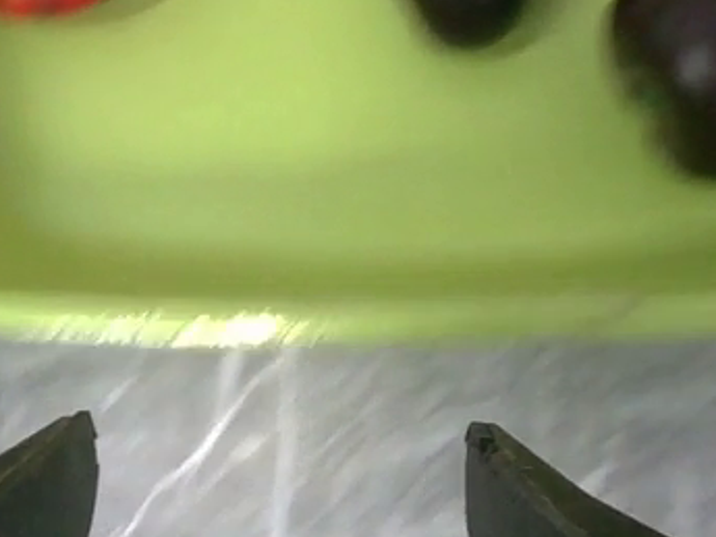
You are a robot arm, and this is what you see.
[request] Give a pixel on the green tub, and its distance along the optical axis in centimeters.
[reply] x=243, y=229, 28.8 cm
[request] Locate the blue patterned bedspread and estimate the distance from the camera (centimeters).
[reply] blue patterned bedspread not visible
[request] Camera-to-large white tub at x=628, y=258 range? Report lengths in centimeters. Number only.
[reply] not in frame
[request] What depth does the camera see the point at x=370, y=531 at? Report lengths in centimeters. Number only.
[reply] 27.8
